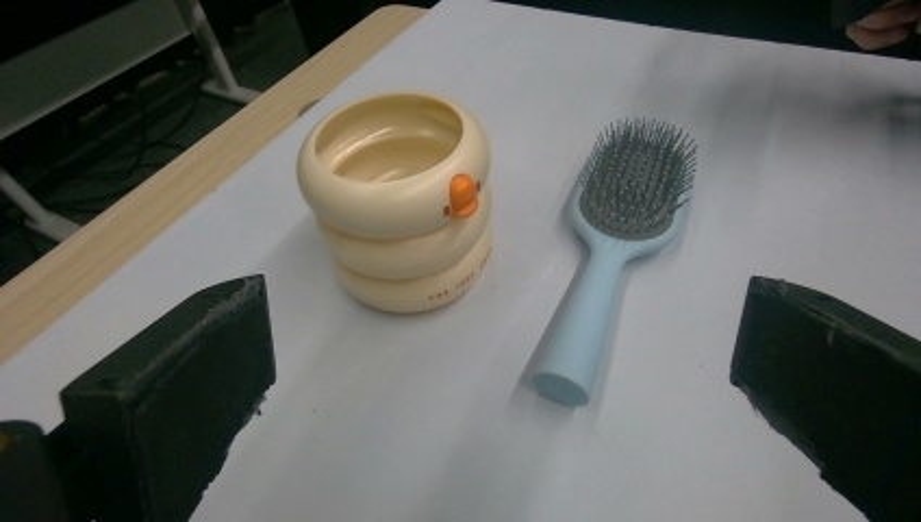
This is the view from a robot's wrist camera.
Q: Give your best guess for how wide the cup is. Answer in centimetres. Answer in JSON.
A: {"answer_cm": 9.7}
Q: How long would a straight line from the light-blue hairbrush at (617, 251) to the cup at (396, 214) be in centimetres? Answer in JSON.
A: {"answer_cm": 14.3}
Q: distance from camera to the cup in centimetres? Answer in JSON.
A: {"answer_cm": 22.5}
